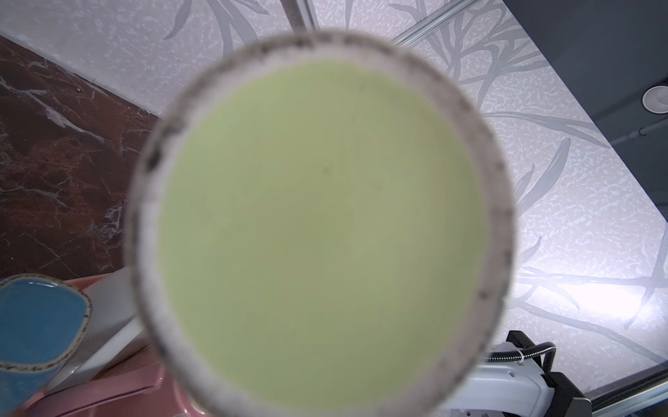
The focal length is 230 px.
Determine whether point <494, 43> is positioned farther from the camera than point <198, 31>.
yes
Depth to point <143, 111>, please. Use cm. No need to be exact. Say it as you would aloud.
forty-seven centimetres
How much distance lies between point <198, 31> and point <593, 389>, point to point? Use cm. No need to be exact. Say it as you would aloud.
one hundred sixteen centimetres
Tell me if point <117, 202> is farther away than point <593, 389>.
no
